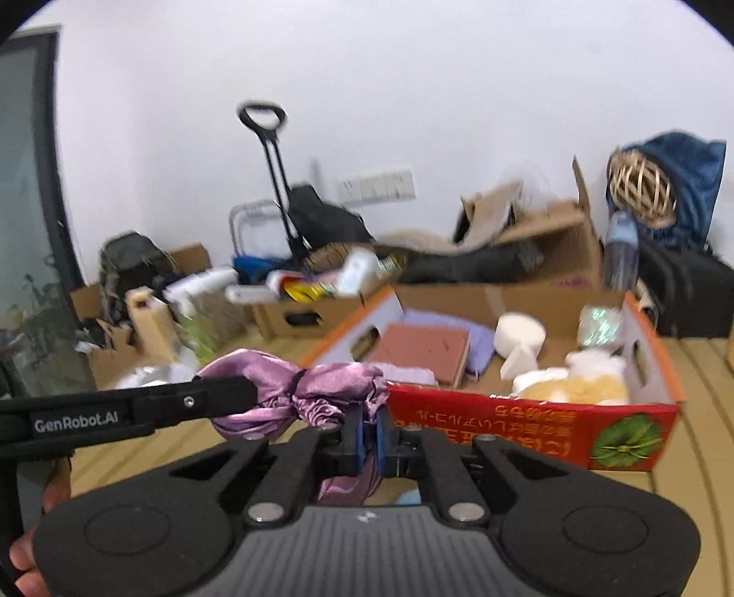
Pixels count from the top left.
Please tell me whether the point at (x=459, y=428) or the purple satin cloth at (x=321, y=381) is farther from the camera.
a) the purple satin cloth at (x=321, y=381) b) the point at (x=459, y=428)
b
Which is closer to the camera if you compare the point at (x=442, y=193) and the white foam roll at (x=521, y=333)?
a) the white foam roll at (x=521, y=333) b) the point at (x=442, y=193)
a
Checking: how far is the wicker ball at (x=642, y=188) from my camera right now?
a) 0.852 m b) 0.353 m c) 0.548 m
c
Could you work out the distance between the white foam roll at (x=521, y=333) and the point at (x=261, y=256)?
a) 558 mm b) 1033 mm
b
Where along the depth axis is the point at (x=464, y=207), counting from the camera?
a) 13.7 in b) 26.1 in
b
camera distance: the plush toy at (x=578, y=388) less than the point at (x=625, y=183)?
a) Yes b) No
a
